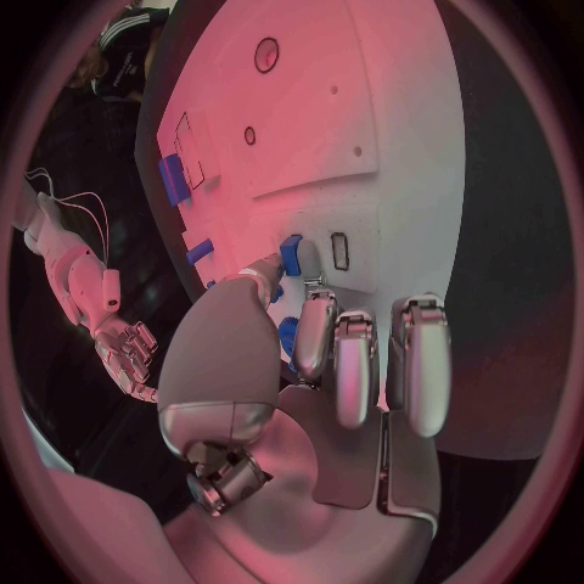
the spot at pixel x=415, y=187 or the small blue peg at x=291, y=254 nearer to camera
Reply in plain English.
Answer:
The spot at pixel x=415, y=187 is closer to the camera.
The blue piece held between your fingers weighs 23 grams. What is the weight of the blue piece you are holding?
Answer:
The blue piece I am holding weighs 23 grams.
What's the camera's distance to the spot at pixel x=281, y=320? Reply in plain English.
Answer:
Maybe 0.230 m.
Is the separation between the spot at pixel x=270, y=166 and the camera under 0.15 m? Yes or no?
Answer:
Yes
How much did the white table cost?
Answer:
Can't tell from the photo.
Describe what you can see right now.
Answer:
My metallic robot hand is holding a small blue piece over a white table with outlined shapes and other blue pieces on it, while another robotic hand is visible to the left under pinkish light.
